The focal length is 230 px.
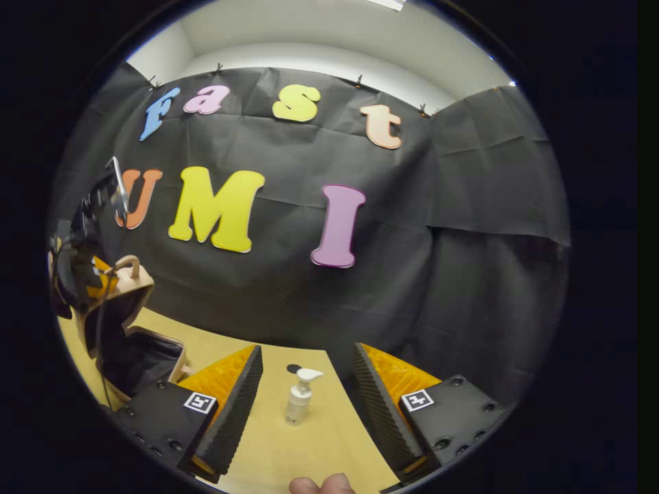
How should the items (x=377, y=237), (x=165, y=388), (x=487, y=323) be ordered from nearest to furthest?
1. (x=165, y=388)
2. (x=487, y=323)
3. (x=377, y=237)

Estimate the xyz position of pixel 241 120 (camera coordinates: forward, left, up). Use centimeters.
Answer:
(78.0, 35.1, 63.5)

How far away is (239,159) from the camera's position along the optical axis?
783 millimetres

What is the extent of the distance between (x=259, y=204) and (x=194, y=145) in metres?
0.43

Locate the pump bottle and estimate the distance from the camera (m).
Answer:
(298, 398), 0.361 m

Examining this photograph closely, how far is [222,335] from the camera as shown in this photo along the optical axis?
792 mm

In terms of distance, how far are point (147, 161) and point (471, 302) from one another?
154.0cm

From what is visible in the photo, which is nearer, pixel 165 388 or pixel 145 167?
pixel 165 388

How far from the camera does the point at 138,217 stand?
720mm

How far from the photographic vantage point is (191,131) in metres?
0.72

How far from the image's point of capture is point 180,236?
0.74 meters

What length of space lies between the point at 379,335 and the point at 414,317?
189 mm

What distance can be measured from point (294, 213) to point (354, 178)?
0.29 m

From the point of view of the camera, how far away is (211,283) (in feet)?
2.54

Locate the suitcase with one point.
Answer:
[132,335]

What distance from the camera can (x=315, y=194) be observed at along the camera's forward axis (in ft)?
2.78

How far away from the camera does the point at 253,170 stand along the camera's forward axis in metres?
0.80

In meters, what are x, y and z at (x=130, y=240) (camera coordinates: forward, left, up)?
(0.706, 0.869, 0.063)

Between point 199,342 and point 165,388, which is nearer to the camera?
point 165,388
